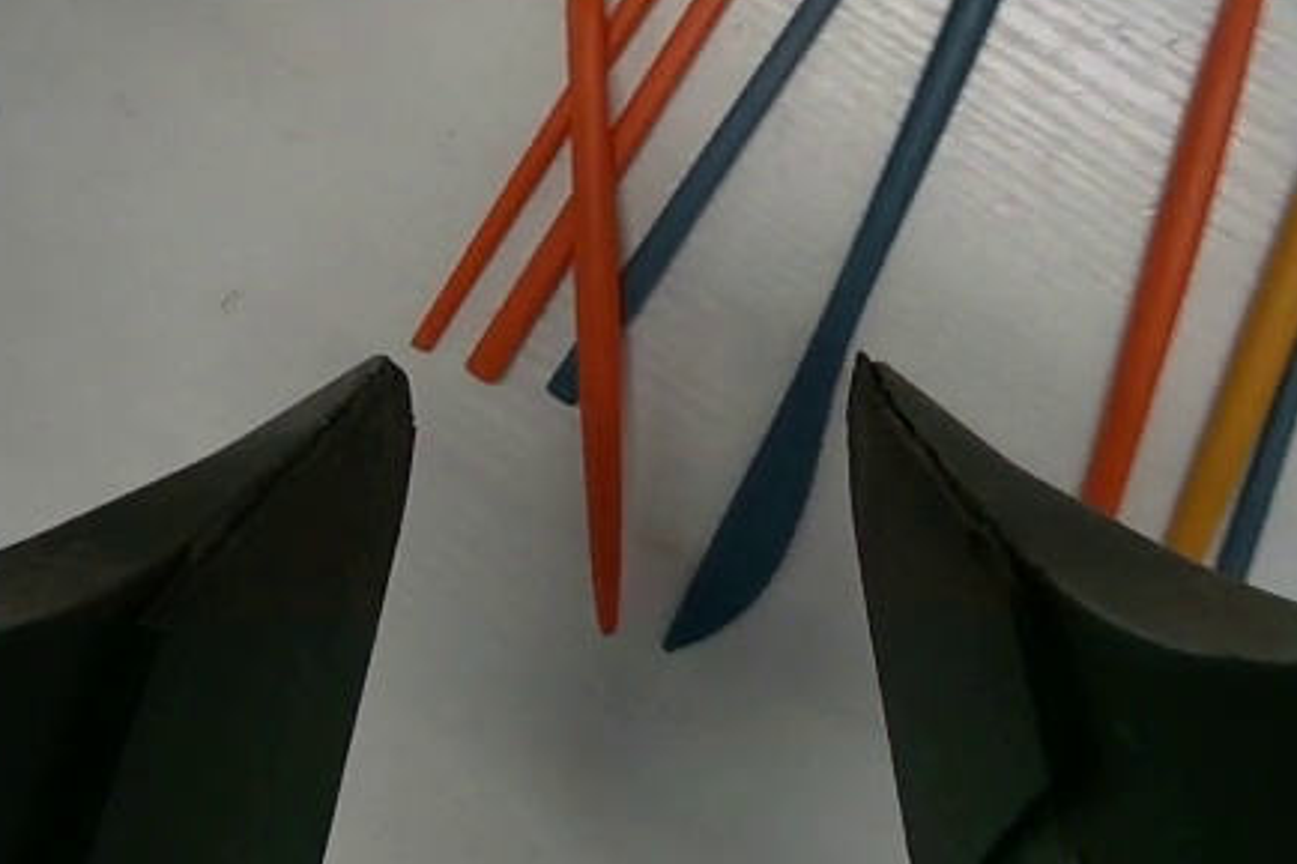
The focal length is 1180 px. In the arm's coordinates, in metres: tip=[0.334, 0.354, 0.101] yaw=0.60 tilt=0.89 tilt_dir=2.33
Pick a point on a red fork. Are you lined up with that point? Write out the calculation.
Red fork: at (590, 124)
Going straight down, the gripper lands at: (721, 338)
Offset right in the picture ≈ -0.024 m
Offset up in the picture ≈ 0.042 m
Picture right, in the arm's axes = (cos(yaw), sin(yaw)) = (cos(0.60), sin(0.60)) = (0.825, 0.565)
Picture up, in the arm's axes = (-sin(yaw), cos(yaw)) = (-0.565, 0.825)
Move = offset right · picture right + offset up · picture up = -0.024 · (0.825, 0.565) + 0.042 · (-0.565, 0.825) = (-0.044, 0.021) m
Goal = tip + move = (0.334, 0.354) + (-0.044, 0.021) = (0.290, 0.375) m
Length of the move = √((-0.044)² + 0.021²) = 0.049 m
Lined up (within 0.02 m)? 0.049 ≥ 0.02, so no
